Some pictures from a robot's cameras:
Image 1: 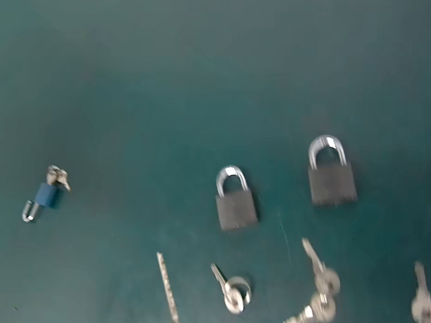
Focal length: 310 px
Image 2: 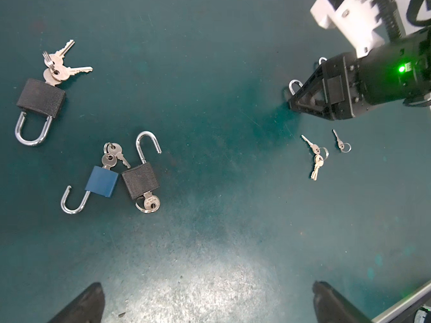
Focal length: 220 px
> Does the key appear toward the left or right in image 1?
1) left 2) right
2
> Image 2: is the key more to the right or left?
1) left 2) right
1
